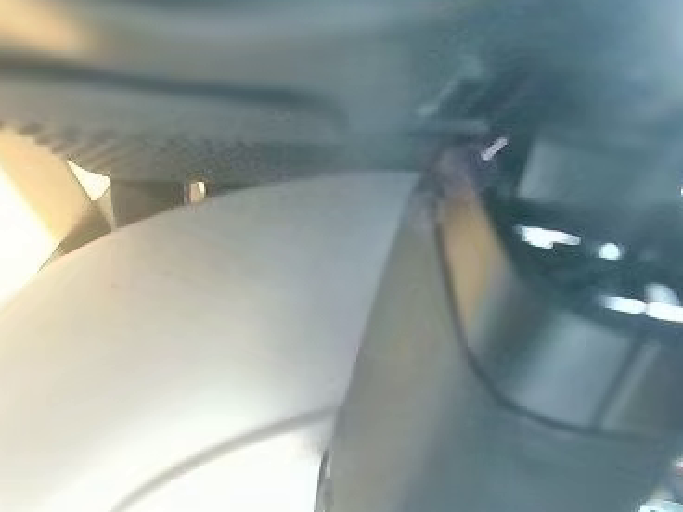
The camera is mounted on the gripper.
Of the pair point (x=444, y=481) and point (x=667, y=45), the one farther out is point (x=667, y=45).
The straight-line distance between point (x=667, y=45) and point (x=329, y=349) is 2 inches.
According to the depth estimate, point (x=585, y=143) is 3 inches from the camera.
